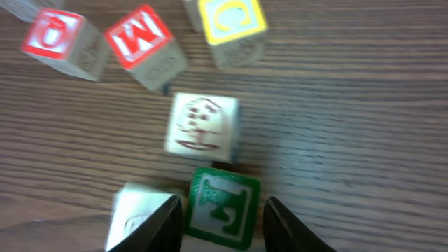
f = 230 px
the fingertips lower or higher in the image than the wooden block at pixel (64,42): Lower.
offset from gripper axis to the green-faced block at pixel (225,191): Right: 0.1 centimetres, then up: 0.5 centimetres.
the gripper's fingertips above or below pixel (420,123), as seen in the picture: Below.
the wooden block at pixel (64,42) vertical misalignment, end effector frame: Up: 6.1 centimetres.
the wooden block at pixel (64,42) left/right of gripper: Left.
